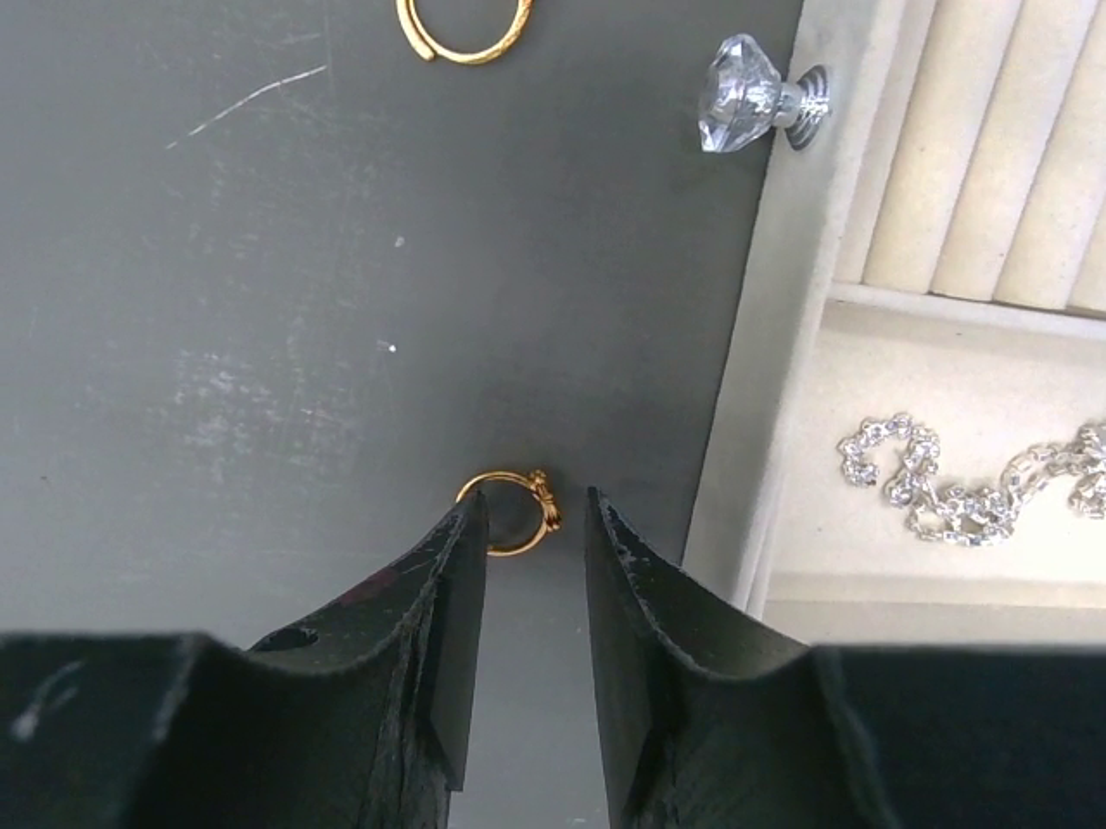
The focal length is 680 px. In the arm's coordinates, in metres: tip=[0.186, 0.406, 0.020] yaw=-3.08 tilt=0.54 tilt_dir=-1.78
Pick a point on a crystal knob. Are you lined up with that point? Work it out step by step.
Crystal knob: at (747, 99)
Spot straight below the gripper: (533, 505)
Gap right in the image ≈ 0.034 m
Gap up in the image ≈ 0.082 m
Image right, in the arm's axes = (cos(yaw), sin(yaw)) = (cos(-3.08), sin(-3.08)) = (-0.998, -0.062)
Image up, in the arm's axes = (-sin(yaw), cos(yaw)) = (0.062, -0.998)
Move = gap right · image right + gap up · image up = 0.034 · (-0.998, -0.062) + 0.082 · (0.062, -0.998) = (-0.029, -0.084) m
New position = tip + move = (0.186, 0.406) + (-0.029, -0.084) = (0.157, 0.322) m
Distance to move = √((-0.029)² + (-0.084)²) = 0.089 m
Lined up (within 0.02 m)? 0.089 ≥ 0.02, so no
